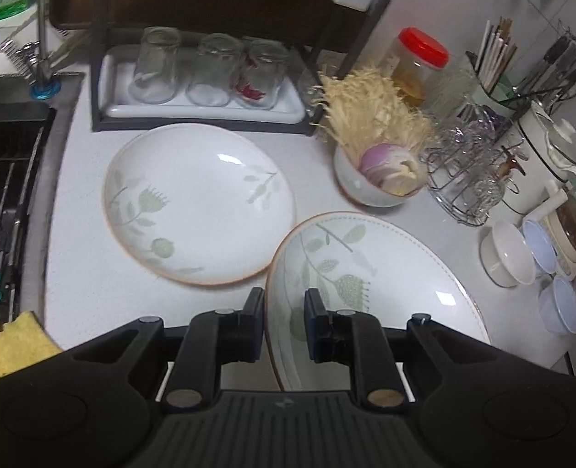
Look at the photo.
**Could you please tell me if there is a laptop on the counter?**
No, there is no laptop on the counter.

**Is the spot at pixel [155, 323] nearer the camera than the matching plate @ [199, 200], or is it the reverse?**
The spot at pixel [155, 323].

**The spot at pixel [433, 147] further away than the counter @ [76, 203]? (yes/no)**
Yes.

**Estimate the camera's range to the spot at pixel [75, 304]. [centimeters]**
24.7 centimetres.

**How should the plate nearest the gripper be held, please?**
Gently, by its rim.

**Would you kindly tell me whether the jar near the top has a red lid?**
Yes, it does.

